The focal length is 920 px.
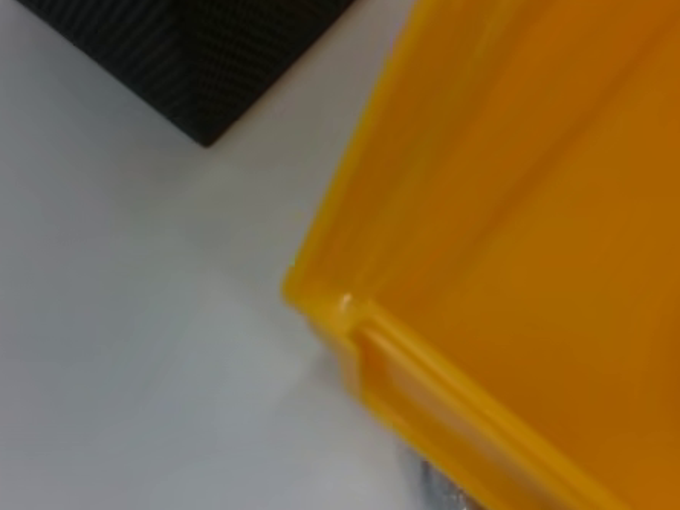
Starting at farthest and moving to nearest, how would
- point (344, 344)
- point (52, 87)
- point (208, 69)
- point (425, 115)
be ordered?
point (52, 87), point (208, 69), point (344, 344), point (425, 115)

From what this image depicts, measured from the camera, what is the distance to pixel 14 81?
0.24m

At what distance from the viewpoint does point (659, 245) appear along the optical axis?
0.23 m

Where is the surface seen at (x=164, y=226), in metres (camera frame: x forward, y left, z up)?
(0.223, 0.043, 0.007)

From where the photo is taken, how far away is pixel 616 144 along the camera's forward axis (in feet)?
0.77

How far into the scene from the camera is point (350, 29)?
24.5 centimetres

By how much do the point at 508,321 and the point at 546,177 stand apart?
3.7 cm

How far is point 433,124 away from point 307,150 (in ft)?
0.34

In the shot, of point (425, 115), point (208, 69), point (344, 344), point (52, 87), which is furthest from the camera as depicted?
point (52, 87)

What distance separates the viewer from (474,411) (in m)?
0.15

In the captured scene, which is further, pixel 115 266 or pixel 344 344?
pixel 115 266

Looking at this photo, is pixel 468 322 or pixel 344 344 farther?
pixel 468 322

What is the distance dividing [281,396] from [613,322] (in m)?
0.08

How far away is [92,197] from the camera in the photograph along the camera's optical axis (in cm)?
22.6

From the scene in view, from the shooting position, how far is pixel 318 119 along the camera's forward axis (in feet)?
0.77

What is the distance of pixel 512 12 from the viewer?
0.12 meters

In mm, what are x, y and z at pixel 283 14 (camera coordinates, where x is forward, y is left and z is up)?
(215, 13, 55)

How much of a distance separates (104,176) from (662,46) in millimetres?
144

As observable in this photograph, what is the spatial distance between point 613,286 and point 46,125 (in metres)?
0.14

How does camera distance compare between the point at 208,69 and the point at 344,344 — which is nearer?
the point at 344,344

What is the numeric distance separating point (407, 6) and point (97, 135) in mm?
88

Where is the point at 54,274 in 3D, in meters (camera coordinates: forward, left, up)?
(0.218, 0.068, -0.005)

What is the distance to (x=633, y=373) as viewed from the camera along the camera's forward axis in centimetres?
21.4
